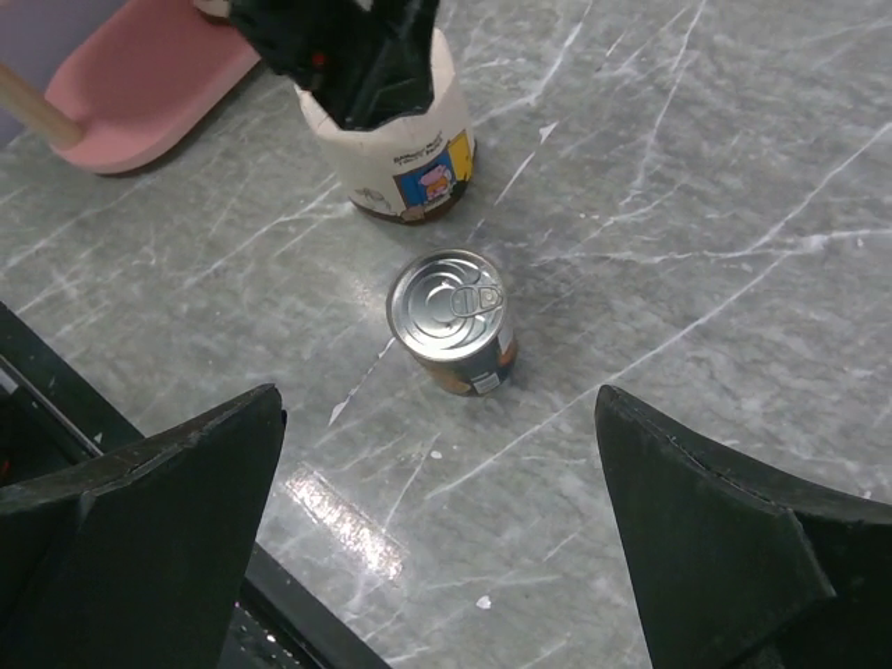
(1) Left or right: which way must the jaws travel to line up with the cream-wrapped roll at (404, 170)? Tell me briefly.
Solution: Left, that's it.
(2) How far into the scene is the cream-wrapped roll, counting from the camera in centimetres? Tell me briefly.
Solution: I'd say 40.2 cm.
(3) Report the distance the tin can at (448, 300) lies ahead of the fingertips along the gripper's heading. Use centimetres. Tell me briefly.
Solution: Roughly 14.7 cm.
